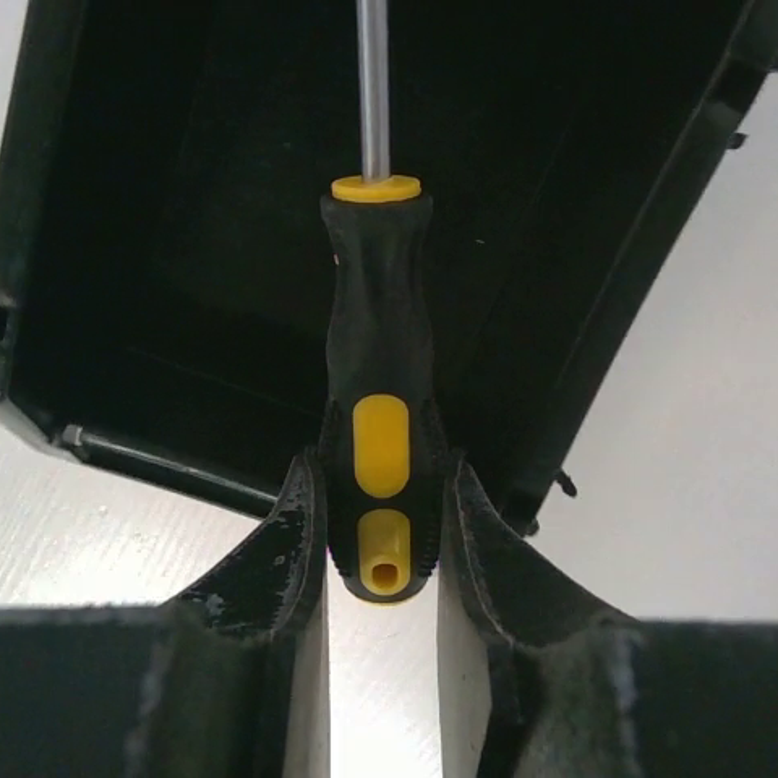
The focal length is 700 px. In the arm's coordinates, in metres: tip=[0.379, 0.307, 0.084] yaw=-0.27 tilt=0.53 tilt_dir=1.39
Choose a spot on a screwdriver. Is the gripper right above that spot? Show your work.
Screwdriver: pixel (381, 449)
Spot straight below the gripper: (392, 468)
Error right in the picture ≈ 0.000 m
Error up in the picture ≈ 0.016 m
Picture right, in the arm's axes = (cos(yaw), sin(yaw)) = (cos(-0.27), sin(-0.27)) = (0.964, -0.267)
Picture up, in the arm's axes = (-sin(yaw), cos(yaw)) = (0.267, 0.964)
Move = error right × picture right + error up × picture up = 0.000 × (0.964, -0.267) + 0.016 × (0.267, 0.964) = (0.004, 0.015) m
New position = tip + move = (0.379, 0.307) + (0.004, 0.015) = (0.383, 0.322) m
Length of the move = √(0.004² + 0.015²) = 0.016 m
Lined up (within 0.02 m)? 0.016 < 0.02, so yes
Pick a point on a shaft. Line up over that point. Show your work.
Shaft: pixel (376, 36)
Spot straight below the gripper: (392, 468)
Error right in the picture ≈ -0.002 m
Error up in the picture ≈ 0.081 m
Picture right, in the arm's axes = (cos(yaw), sin(yaw)) = (cos(-0.27), sin(-0.27)) = (0.964, -0.267)
Picture up, in the arm's axes = (-sin(yaw), cos(yaw)) = (0.267, 0.964)
Move = error right × picture right + error up × picture up = -0.002 × (0.964, -0.267) + 0.081 × (0.267, 0.964) = (0.020, 0.079) m
New position = tip + move = (0.379, 0.307) + (0.020, 0.079) = (0.399, 0.386) m
Length of the move = √(0.020² + 0.079²) = 0.081 m
Already lined up (within 0.02 m)? 0.081 ≥ 0.02, so no
